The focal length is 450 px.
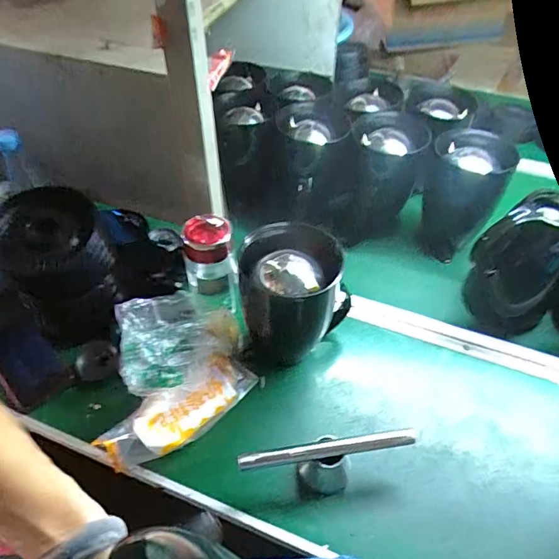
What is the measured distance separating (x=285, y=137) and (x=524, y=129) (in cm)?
69.9

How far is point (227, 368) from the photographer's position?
0.60 metres

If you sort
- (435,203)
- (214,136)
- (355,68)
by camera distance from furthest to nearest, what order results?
(355,68)
(435,203)
(214,136)

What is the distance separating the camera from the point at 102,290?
628mm

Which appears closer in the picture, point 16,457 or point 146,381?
point 16,457

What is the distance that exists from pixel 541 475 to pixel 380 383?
0.22 meters

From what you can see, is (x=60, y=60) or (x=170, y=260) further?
(x=170, y=260)

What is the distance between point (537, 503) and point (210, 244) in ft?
1.68

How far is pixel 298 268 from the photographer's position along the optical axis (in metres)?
0.55

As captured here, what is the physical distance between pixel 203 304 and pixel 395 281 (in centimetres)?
35.3

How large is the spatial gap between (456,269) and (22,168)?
2.632ft

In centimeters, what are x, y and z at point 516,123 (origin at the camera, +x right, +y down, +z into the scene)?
(61.3, -40.3, 116.7)

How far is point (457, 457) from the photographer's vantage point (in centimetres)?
57.1

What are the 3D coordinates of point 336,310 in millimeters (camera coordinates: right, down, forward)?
(87, 48, 690)

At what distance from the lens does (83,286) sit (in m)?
0.61

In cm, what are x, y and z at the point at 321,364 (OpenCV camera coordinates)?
(6.1, 12.3, 65.3)

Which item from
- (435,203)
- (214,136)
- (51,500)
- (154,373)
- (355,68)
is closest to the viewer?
(51,500)

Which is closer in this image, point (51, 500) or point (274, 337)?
point (51, 500)

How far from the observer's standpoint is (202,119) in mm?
654

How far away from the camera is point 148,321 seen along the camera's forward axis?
1.866 ft

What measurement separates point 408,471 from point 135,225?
585mm

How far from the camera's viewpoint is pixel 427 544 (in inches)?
20.39

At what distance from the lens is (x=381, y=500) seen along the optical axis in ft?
1.79
